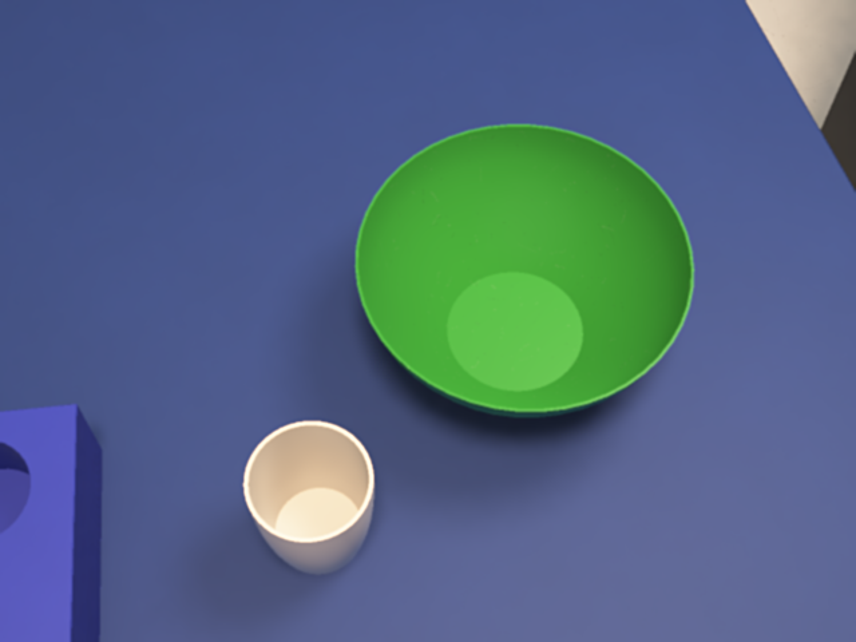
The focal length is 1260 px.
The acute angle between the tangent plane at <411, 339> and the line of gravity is 36 deg.
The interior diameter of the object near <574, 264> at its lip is 0.153 m.
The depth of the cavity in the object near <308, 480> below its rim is 0.059 m.
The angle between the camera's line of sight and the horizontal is 61 deg.
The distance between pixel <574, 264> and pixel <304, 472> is 0.177 m.
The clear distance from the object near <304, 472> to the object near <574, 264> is 0.038 m.
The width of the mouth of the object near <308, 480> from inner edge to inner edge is 0.052 m.
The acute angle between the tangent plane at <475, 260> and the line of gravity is 42 deg.
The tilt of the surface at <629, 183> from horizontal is 70 deg.
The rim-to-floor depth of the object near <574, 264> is 0.068 m.
